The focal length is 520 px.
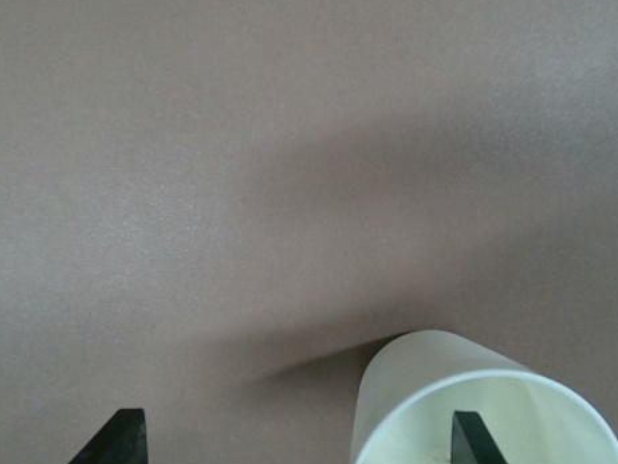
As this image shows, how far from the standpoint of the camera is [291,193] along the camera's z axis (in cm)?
21.0

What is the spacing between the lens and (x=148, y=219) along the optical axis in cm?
21.1

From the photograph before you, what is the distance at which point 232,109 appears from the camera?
0.208m

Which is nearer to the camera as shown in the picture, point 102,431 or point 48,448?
point 102,431

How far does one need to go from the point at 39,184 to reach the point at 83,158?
0.067ft

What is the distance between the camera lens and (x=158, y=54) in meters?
0.207

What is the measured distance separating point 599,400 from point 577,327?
1.35 inches

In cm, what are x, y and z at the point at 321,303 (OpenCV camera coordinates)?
(0.5, 2.9, 21.3)

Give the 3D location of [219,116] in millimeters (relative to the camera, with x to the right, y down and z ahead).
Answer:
(-35, -46, 208)

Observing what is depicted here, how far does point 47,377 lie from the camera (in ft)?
0.705

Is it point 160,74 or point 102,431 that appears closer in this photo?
point 102,431

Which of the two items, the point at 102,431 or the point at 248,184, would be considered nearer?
the point at 102,431

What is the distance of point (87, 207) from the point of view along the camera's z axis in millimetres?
211

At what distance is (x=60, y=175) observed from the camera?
0.688 feet

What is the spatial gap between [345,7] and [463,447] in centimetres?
16.5

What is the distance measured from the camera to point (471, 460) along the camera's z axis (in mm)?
125

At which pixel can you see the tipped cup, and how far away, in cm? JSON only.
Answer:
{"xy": [433, 378], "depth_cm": 13.9}

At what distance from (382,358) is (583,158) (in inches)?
4.60
